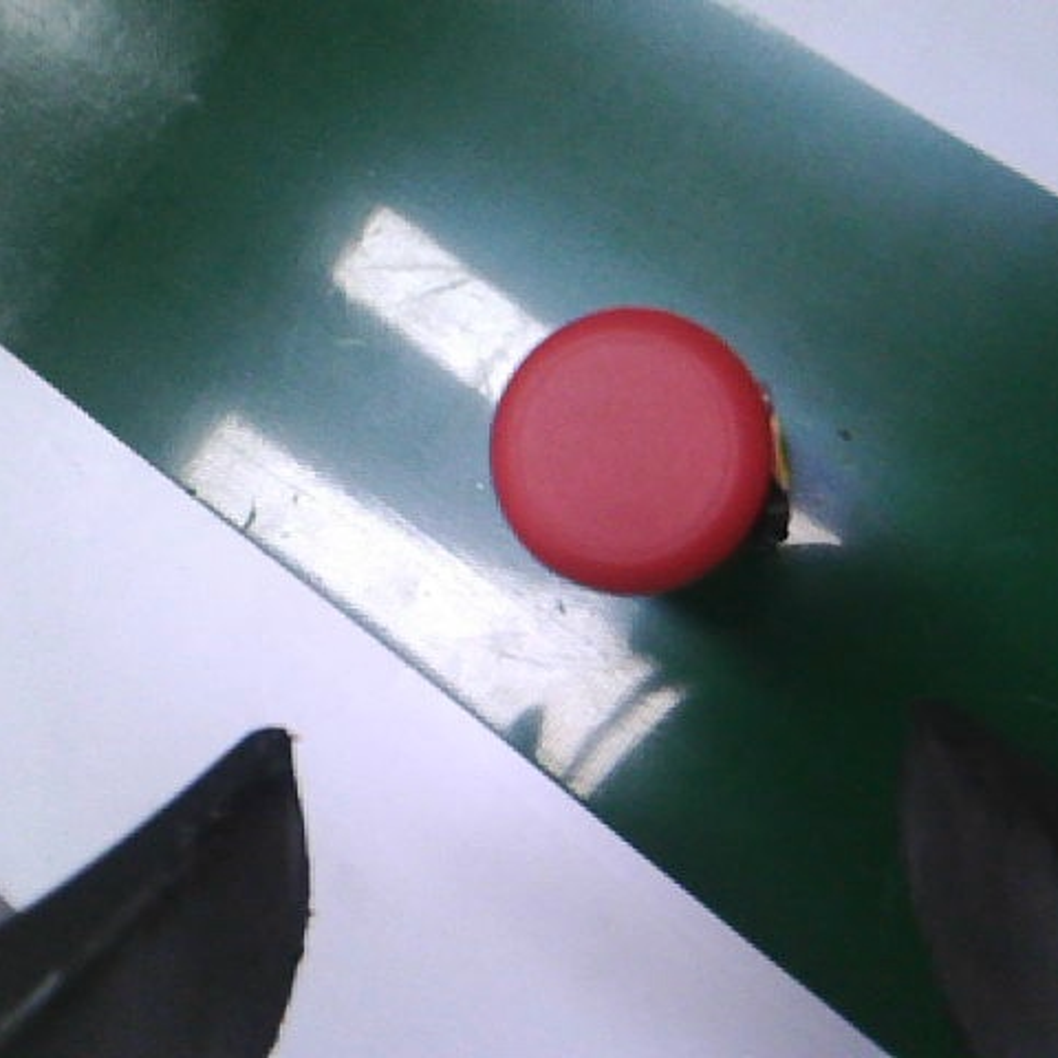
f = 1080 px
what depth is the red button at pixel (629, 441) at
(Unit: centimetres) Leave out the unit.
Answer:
12
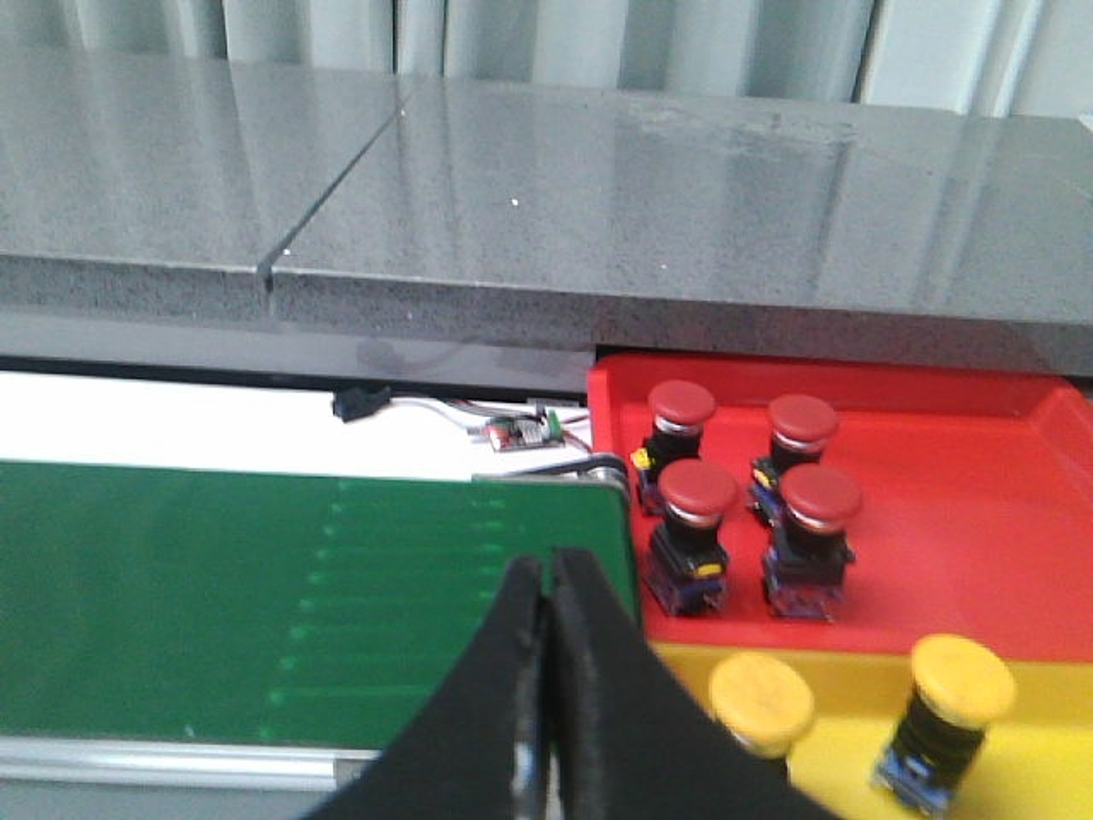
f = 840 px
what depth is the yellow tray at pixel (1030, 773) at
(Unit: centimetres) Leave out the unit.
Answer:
37
